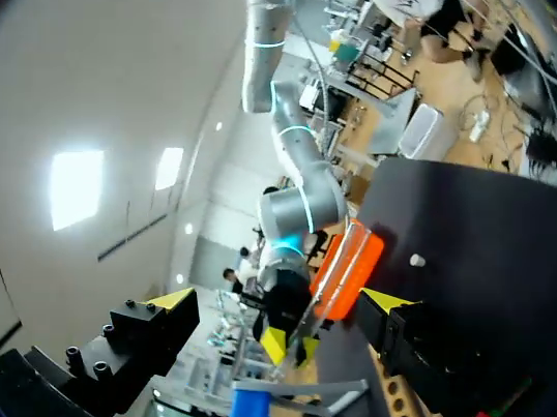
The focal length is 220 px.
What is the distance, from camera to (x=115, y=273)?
218.9 cm

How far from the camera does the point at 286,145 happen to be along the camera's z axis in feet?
1.643

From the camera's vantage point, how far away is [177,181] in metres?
3.534

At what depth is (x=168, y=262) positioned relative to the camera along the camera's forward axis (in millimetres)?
4147

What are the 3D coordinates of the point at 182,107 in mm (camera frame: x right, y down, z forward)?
(-1357, -1452, 2684)

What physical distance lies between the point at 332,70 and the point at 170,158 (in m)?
3.909

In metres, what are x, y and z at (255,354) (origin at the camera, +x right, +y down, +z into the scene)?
(-0.515, 3.286, 4.152)

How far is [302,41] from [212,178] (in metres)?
4.411

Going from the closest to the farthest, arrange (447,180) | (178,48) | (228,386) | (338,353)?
(447,180) → (338,353) → (178,48) → (228,386)

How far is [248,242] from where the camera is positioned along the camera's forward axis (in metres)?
5.792

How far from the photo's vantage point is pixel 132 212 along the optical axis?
2347mm

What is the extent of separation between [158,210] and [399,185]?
3427 millimetres

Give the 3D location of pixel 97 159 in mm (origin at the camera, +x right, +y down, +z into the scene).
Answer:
(-1551, -427, 1385)

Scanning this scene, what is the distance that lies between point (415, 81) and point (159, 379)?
6.476 m

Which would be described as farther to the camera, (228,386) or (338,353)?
(228,386)

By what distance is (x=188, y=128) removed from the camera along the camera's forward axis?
320.3cm

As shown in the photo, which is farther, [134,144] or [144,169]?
[144,169]

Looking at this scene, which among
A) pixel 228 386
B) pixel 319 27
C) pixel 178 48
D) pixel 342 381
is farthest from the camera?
pixel 319 27

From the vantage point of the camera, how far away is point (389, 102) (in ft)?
7.076

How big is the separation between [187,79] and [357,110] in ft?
10.281

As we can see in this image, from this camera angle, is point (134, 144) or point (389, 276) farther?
point (134, 144)

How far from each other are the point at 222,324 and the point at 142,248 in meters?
1.661

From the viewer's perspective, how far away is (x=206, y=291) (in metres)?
6.139
